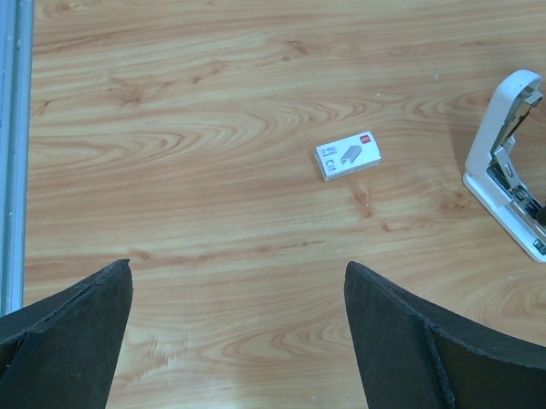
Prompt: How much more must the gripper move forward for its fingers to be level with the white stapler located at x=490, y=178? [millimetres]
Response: Around 166 millimeters.

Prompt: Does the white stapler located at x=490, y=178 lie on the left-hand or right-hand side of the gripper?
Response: Right.

